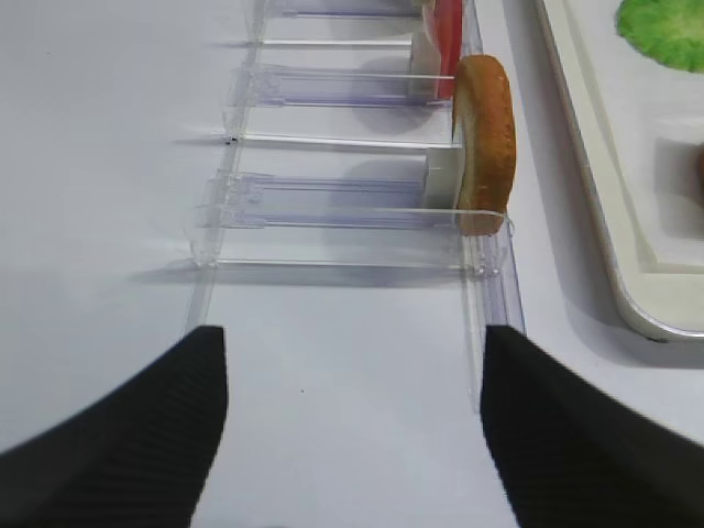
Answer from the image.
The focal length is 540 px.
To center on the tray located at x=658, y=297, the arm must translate right.
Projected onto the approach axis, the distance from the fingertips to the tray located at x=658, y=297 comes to one hundred sixty millimetres.
